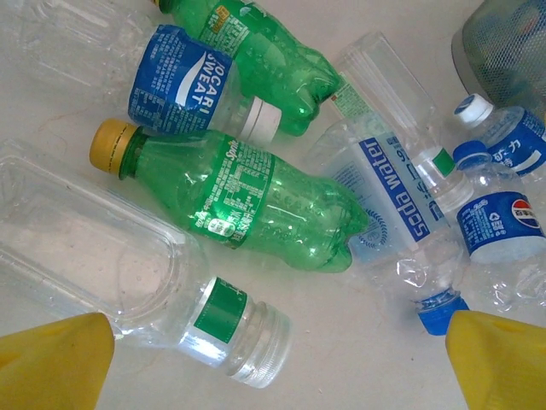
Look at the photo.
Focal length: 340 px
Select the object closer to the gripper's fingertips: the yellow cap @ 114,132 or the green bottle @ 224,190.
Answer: The green bottle
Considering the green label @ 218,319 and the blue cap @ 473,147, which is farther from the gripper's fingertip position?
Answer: The blue cap
